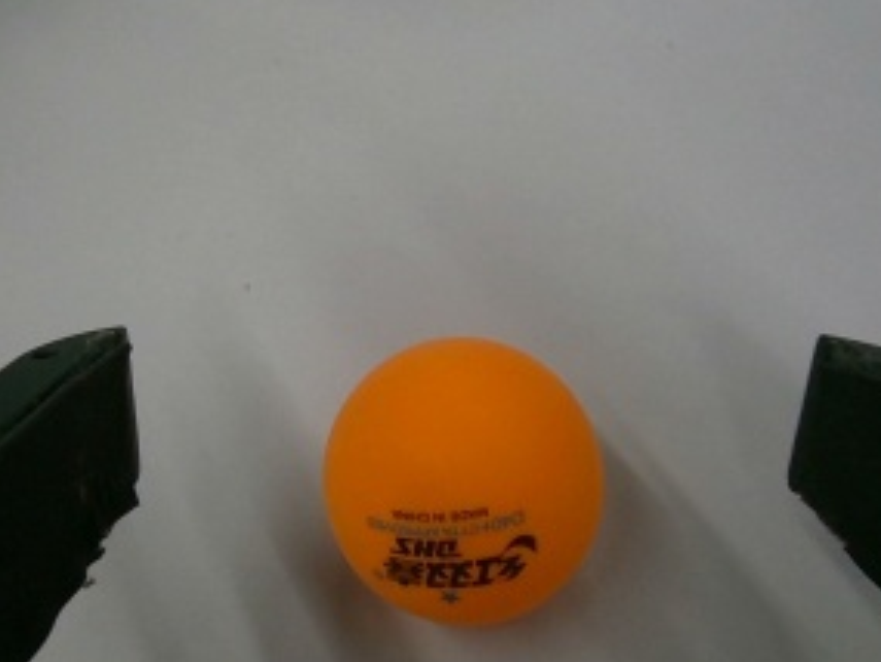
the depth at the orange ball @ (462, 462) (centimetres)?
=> 8.2 centimetres
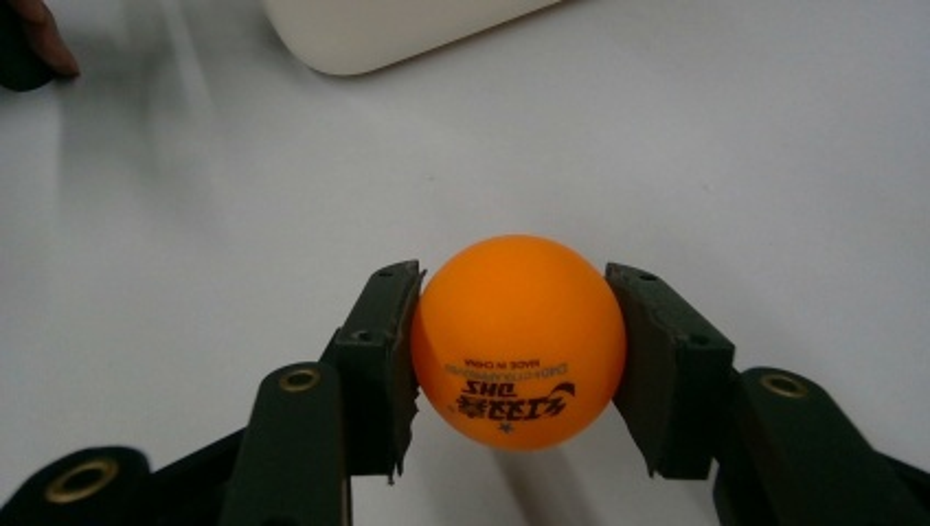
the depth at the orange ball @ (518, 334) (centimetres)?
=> 6.2 centimetres
